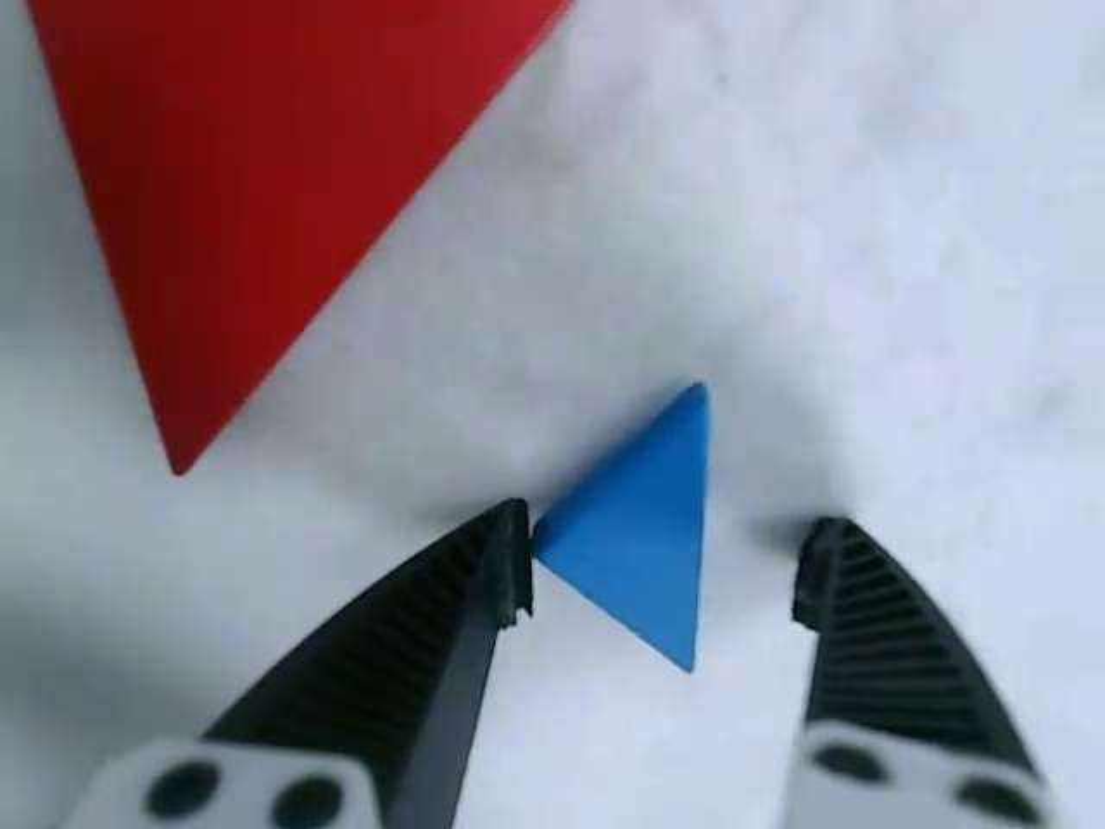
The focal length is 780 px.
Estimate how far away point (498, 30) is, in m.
0.087
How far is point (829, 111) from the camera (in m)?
0.092
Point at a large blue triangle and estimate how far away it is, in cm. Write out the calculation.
Position in the image: (618, 539)
Endpoints: (543, 518), (702, 528)
Apparent span = sqrt((702 - 543)^2 + (528 - 518)^2) = 159 px
Actual span: about 2.4 cm
Depth = focal length * actual span / apparent span = 780 * 2.4 / 159 = 11.8 cm
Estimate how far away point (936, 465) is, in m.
0.112
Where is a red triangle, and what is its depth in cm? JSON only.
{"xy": [251, 137], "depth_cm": 9.3}
